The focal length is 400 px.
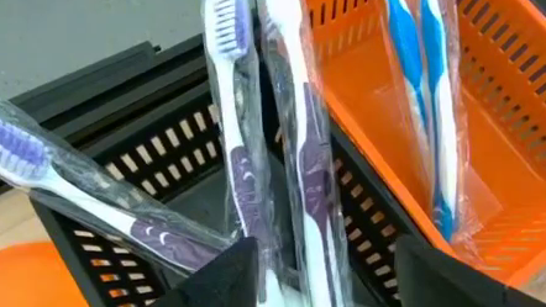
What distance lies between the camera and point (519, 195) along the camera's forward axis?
0.210m

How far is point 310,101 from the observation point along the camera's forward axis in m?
0.157

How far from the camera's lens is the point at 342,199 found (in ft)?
0.583

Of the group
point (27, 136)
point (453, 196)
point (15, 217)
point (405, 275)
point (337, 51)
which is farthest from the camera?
point (337, 51)

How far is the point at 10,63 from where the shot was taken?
1.219m

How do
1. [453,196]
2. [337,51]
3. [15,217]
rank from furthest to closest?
[337,51] > [15,217] > [453,196]

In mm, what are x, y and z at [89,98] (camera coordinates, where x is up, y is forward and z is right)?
(27, 201, -90)

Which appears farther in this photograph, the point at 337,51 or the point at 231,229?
the point at 337,51

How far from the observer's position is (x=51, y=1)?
130.3 centimetres

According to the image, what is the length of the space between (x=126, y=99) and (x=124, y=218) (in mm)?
74

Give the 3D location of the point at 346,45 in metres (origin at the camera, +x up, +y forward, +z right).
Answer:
(0.062, 0.231, 0.042)

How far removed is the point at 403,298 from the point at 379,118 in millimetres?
142

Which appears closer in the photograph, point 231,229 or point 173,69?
point 231,229

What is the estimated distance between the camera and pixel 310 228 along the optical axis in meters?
0.150

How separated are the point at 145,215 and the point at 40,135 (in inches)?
1.78

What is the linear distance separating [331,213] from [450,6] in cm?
11.3

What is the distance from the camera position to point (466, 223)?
201 millimetres

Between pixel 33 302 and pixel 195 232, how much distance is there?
3.68 inches

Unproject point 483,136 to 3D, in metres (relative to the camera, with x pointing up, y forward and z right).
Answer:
(0.010, 0.223, 0.120)

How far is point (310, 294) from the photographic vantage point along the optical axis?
14.5 centimetres

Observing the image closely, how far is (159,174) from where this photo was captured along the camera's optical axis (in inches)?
7.32

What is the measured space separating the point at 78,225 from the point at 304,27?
11.7 centimetres

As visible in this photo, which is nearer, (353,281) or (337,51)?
(353,281)
